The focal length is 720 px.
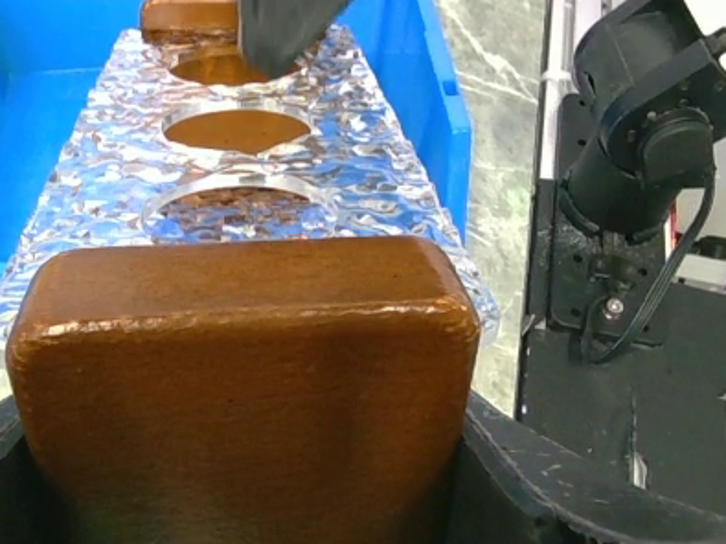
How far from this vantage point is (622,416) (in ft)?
1.37

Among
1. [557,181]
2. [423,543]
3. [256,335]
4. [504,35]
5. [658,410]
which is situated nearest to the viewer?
[256,335]

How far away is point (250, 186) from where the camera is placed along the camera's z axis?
0.454 ft

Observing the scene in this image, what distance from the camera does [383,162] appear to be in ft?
0.49

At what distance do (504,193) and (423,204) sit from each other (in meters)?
0.38

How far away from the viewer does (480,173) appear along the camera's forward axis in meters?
0.51

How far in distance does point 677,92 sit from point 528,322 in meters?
0.15

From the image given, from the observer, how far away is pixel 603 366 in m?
0.43

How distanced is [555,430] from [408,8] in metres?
0.27

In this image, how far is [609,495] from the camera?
0.08m

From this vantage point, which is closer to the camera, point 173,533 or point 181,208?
point 173,533

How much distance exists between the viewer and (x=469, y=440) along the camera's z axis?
0.10m

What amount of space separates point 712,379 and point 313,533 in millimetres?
390

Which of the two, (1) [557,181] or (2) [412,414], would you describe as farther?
(1) [557,181]

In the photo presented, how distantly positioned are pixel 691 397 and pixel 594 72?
0.630ft

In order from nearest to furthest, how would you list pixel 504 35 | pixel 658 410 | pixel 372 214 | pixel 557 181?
1. pixel 372 214
2. pixel 658 410
3. pixel 557 181
4. pixel 504 35

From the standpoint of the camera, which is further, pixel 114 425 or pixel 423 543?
pixel 423 543

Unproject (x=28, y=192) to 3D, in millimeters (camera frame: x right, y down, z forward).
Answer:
(-225, -54, 465)

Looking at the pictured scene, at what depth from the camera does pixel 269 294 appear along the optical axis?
89mm

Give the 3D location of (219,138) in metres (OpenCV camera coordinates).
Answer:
(-0.032, -0.029, 0.158)

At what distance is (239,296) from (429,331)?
0.02 meters

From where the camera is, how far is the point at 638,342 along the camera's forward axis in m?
0.44

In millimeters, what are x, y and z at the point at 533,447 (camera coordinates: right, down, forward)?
(22, 23, 97)
